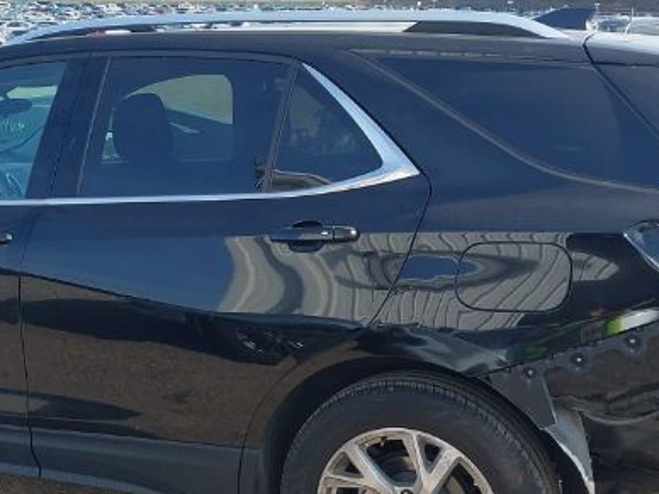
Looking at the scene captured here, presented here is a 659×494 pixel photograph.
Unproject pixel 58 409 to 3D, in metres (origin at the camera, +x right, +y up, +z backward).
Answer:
(-0.94, -0.57, -4.16)

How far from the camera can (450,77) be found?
392cm

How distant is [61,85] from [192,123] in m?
0.55

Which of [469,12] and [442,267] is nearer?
[442,267]

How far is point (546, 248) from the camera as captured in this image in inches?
144

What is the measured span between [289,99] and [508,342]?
1.07 metres

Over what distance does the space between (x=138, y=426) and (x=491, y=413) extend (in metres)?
1.19

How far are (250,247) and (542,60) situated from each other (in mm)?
1073

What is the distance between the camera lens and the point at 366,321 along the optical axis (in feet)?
12.3

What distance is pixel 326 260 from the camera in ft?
12.5

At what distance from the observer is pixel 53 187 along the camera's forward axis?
4.20 meters

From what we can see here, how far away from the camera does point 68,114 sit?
4.28 meters

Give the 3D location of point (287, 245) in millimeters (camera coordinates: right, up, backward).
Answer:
(-132, 5, -3845)

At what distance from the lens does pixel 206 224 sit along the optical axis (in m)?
3.94

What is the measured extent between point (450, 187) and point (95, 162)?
1.25 m

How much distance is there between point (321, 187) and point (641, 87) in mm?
1002

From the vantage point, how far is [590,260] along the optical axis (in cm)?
364

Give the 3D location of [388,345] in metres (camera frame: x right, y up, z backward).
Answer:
(0.18, -0.30, -3.75)

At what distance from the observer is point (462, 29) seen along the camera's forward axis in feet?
13.3
